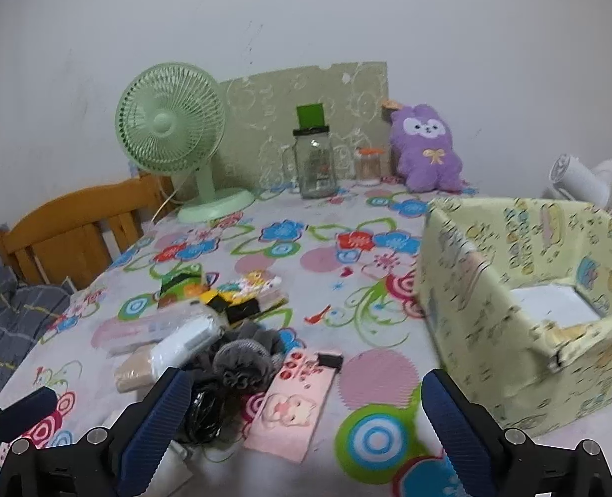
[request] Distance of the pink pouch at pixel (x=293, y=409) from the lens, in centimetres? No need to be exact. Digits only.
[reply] 17
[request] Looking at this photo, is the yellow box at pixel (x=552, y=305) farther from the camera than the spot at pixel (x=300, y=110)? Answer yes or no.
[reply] No.
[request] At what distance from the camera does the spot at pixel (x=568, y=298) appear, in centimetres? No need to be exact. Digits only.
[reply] 21
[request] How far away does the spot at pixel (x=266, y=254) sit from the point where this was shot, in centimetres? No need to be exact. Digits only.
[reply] 40
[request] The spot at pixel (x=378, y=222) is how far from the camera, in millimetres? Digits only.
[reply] 447
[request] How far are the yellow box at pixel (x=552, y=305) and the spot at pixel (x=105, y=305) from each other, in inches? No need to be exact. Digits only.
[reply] 20
